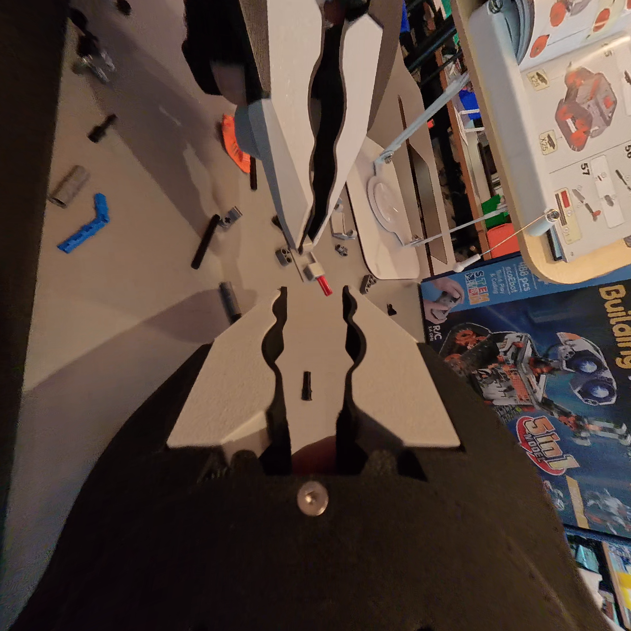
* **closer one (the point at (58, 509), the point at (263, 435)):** the point at (263, 435)
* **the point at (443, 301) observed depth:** 0.405 meters
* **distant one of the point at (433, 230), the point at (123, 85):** the point at (433, 230)
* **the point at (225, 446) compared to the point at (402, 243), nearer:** the point at (225, 446)
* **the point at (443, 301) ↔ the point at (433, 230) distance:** 0.224 meters
